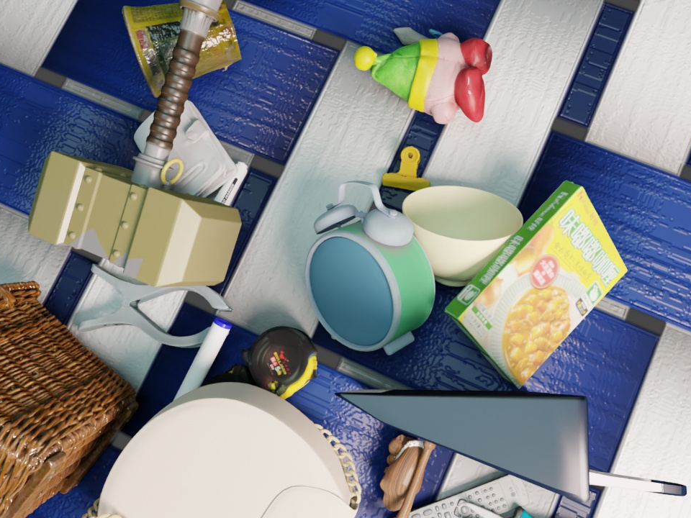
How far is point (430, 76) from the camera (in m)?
0.66
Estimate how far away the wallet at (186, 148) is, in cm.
72.5
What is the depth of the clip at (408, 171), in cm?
71.2
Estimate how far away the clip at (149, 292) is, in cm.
70.7
